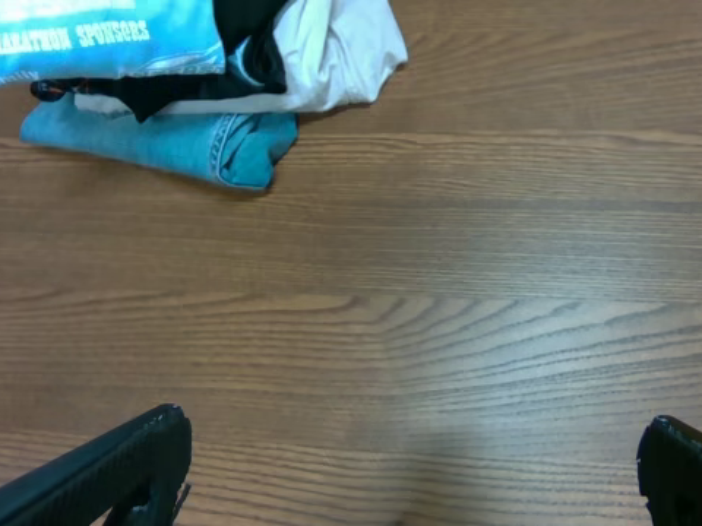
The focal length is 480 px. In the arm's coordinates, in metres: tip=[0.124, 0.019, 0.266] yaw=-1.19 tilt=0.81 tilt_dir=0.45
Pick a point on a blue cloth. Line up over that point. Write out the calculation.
Blue cloth: at (223, 148)
Going straight down, the gripper lands at: (439, 439)
Error right in the image ≈ -0.185 m
Error up in the image ≈ 0.234 m
Image right, in the arm's axes = (cos(yaw), sin(yaw)) = (cos(-1.19), sin(-1.19)) = (0.372, -0.928)
Image up, in the arm's axes = (-sin(yaw), cos(yaw)) = (0.928, 0.372)
Move = error right · image right + error up · image up = -0.185 · (0.372, -0.928) + 0.234 · (0.928, 0.372) = (0.148, 0.259) m
Target = tip + move = (0.124, 0.019) + (0.148, 0.259) = (0.272, 0.278) m
Distance to move = √(0.148² + 0.259²) = 0.298 m
Already lined up (within 0.02 m)? 0.298 ≥ 0.02, so no
